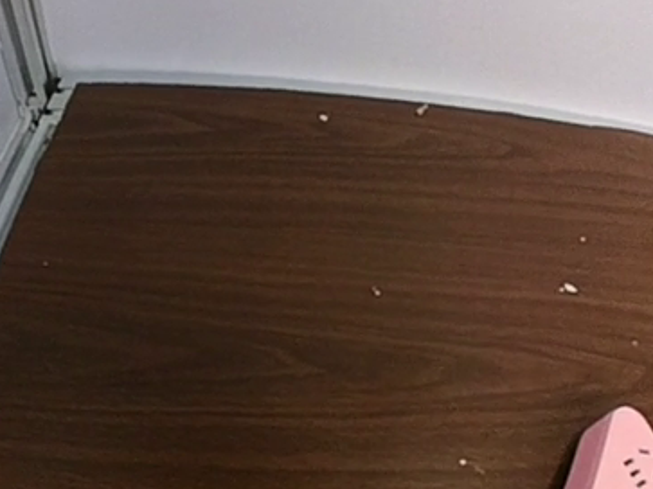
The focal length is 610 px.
point (556, 11) camera distance ... 43.7 cm.
camera-nearest of point (108, 479) and point (159, 80) ... Point (108, 479).
point (319, 35) to point (108, 479) dist ... 35.9 cm.
depth reading for point (279, 110) ... 45.1 cm.
depth reading for point (538, 97) ... 49.6 cm.
camera depth of point (477, 385) ... 31.7 cm.
